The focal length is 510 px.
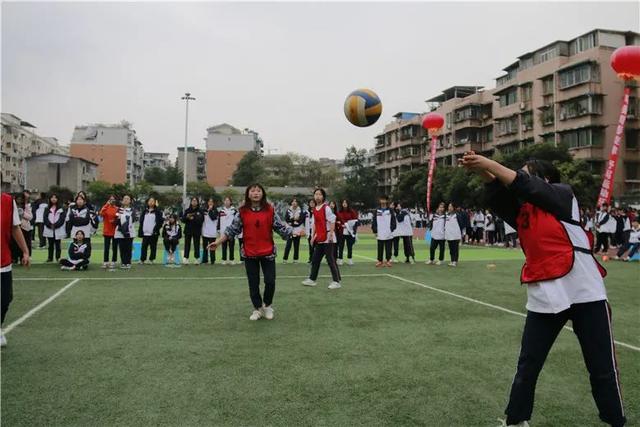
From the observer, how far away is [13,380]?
4.32 metres

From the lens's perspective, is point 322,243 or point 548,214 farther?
point 322,243

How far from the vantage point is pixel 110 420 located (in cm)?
354

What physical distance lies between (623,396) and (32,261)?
14.6 metres

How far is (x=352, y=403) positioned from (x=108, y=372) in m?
2.25

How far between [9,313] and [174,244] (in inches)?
267

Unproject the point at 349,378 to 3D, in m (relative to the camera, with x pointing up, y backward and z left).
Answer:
(-1.45, -4.50, -0.26)

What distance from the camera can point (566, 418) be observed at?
12.1 ft

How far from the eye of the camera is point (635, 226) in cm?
1644

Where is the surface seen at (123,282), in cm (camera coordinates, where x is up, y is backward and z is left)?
(-139, -1030, 395)

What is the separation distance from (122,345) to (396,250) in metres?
11.4

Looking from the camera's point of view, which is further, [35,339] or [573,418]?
[35,339]

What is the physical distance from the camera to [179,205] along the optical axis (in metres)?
66.1

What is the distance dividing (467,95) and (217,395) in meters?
65.2

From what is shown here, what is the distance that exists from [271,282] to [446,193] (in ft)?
130

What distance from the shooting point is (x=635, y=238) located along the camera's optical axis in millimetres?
15992

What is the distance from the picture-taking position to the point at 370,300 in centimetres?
845

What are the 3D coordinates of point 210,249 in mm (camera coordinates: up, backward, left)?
(-482, -6863, 1467)

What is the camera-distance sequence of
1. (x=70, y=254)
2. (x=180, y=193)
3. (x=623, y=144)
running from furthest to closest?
(x=180, y=193) → (x=623, y=144) → (x=70, y=254)

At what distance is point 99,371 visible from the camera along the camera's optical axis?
4.61m

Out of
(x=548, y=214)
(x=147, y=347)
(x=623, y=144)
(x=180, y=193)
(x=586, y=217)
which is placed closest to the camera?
(x=548, y=214)

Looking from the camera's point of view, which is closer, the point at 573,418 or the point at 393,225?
the point at 573,418

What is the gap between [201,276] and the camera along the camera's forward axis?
11500mm
